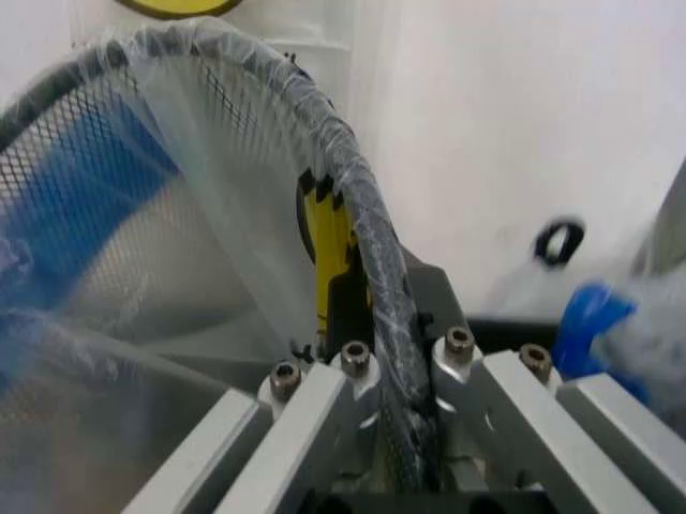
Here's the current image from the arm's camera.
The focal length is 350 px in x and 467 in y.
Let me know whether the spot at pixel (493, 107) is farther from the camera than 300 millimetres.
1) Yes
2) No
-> 1)
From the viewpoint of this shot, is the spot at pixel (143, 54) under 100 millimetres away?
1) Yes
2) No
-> 2)
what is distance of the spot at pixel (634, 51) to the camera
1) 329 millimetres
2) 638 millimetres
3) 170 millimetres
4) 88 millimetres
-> 1)
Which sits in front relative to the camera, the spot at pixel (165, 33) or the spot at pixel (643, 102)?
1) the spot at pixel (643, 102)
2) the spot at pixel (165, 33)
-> 2)
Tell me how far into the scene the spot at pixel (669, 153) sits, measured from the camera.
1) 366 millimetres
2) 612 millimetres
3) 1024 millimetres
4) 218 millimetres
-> 1)
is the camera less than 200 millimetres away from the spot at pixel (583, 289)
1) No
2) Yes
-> 1)
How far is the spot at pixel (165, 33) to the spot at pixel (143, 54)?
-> 13 millimetres.
